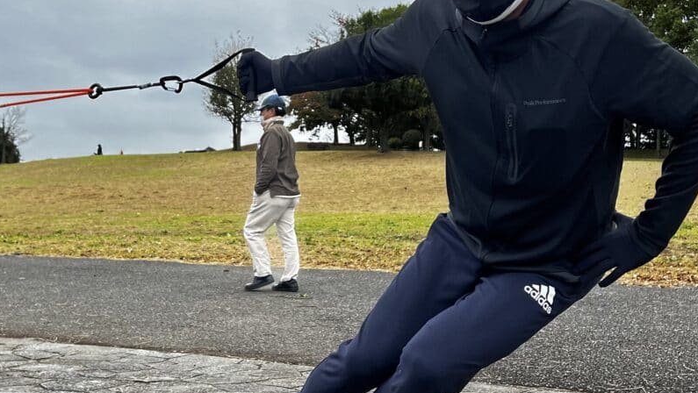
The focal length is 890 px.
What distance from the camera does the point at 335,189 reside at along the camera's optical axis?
33984 millimetres

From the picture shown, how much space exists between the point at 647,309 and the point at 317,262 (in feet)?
16.6

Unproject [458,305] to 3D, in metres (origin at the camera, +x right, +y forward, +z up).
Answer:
(0.32, 2.66, -0.32)

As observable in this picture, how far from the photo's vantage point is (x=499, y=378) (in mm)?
4940

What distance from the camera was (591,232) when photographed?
2.72 metres

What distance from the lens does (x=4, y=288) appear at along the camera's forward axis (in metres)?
8.74

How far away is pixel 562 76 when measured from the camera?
8.33 feet

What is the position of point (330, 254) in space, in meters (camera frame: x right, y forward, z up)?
(-0.26, 12.44, -0.81)

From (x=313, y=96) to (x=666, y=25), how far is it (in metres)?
18.9

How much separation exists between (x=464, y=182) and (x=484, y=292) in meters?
0.34

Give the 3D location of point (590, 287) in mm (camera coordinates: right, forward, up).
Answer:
(751, 2869, -283)

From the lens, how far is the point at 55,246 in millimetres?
14327

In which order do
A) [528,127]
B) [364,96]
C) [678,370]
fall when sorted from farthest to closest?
1. [364,96]
2. [678,370]
3. [528,127]

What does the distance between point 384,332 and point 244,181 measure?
37.2 m

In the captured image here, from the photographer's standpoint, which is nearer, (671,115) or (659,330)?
(671,115)

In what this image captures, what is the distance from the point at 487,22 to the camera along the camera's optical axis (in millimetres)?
2590

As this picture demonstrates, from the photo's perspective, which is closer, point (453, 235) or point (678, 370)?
point (453, 235)

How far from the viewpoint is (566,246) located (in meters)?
2.69

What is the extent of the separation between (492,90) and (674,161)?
0.57 m

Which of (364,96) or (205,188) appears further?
(364,96)

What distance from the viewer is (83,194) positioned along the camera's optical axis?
117 feet

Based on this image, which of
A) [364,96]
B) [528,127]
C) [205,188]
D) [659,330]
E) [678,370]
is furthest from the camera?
[364,96]

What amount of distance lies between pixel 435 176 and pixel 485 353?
111 ft
